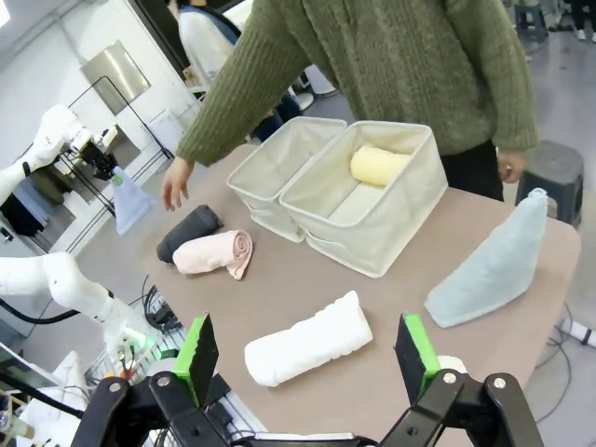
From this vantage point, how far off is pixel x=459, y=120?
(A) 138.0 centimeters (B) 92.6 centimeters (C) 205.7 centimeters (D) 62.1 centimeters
D
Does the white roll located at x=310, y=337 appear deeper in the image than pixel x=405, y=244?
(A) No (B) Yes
A
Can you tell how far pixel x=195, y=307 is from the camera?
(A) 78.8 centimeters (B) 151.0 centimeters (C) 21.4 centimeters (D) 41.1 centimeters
A
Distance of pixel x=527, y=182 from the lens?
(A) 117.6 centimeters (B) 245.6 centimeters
A
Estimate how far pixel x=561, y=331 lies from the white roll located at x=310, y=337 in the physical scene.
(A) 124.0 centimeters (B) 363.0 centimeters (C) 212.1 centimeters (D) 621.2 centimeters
A
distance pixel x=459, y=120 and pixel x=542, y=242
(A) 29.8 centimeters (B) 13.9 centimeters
A
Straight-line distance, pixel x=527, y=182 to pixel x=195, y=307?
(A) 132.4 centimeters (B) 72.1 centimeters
A
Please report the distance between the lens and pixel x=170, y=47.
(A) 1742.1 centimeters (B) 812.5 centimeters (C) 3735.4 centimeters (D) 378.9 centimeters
D
